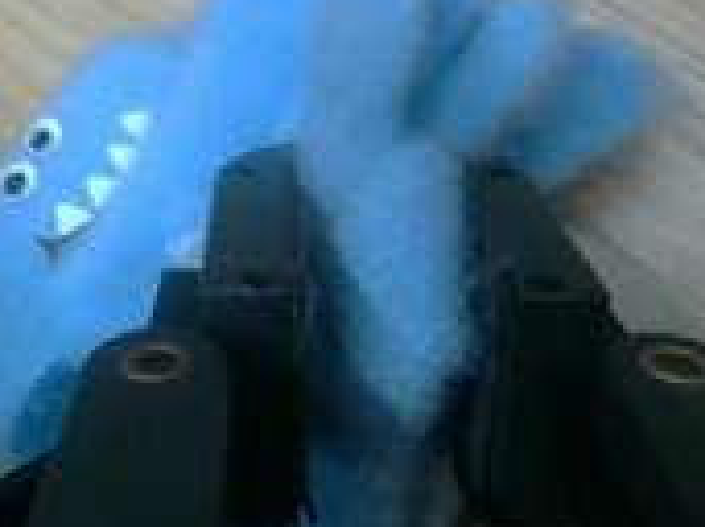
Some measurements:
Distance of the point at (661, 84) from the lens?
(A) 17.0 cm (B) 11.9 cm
(B) 11.9 cm
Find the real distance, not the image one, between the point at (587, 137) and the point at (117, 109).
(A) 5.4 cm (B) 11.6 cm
(A) 5.4 cm
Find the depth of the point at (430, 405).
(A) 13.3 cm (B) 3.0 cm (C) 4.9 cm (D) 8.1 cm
(D) 8.1 cm
